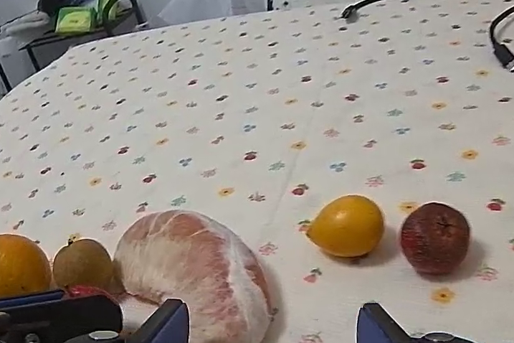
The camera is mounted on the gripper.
If the image is given a quarter turn counterclockwise, would the yellow fruit at (349, 226) end up above or below the brownish fruit at (436, 232)? below
If something is placed just left of the brownish fruit at (436, 232) in the picture, is it on the side of the brownish fruit at (436, 232) that faces the yellow fruit at (349, 226)? yes
